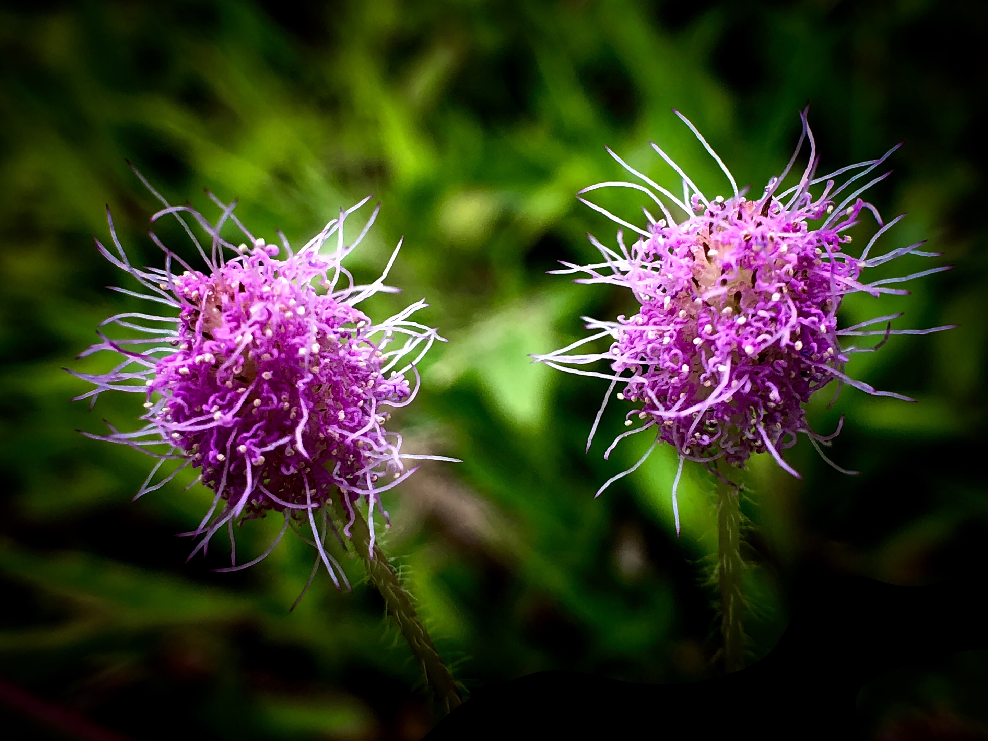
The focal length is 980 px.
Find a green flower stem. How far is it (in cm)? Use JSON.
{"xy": [400, 609], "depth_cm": 4.0}
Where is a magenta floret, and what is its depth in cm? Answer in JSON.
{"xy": [734, 309], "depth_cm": 3.6}
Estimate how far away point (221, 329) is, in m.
0.036
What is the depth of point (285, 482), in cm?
3.8
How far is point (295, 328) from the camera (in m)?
0.037
